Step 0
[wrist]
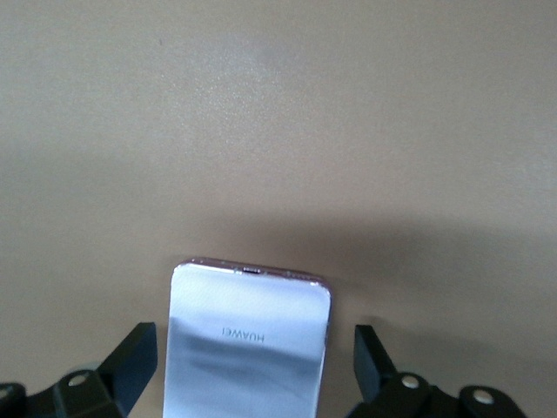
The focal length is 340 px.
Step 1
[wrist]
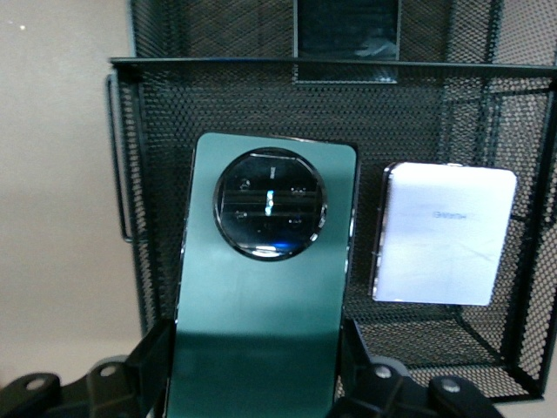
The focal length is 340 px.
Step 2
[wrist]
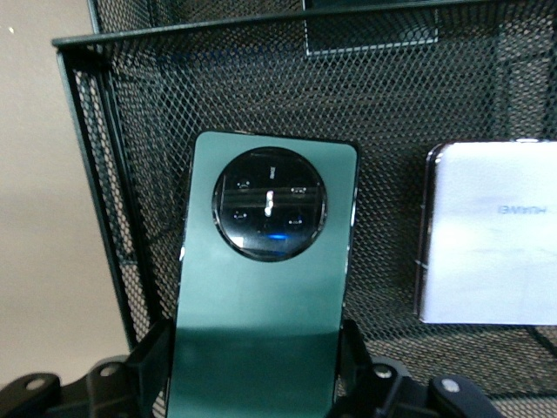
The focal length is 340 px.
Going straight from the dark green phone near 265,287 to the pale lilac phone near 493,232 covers 10.0 centimetres.
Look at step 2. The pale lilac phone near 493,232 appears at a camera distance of 14.4 centimetres.
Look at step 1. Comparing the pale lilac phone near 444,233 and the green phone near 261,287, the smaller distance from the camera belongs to the green phone.
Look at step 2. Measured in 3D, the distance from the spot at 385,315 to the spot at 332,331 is 17.9 centimetres.
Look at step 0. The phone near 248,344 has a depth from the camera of 15.5 centimetres.
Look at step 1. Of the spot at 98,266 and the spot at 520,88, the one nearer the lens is the spot at 520,88.
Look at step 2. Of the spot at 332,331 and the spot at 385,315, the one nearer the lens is the spot at 332,331.
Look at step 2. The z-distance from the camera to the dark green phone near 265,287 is 13.4 centimetres.
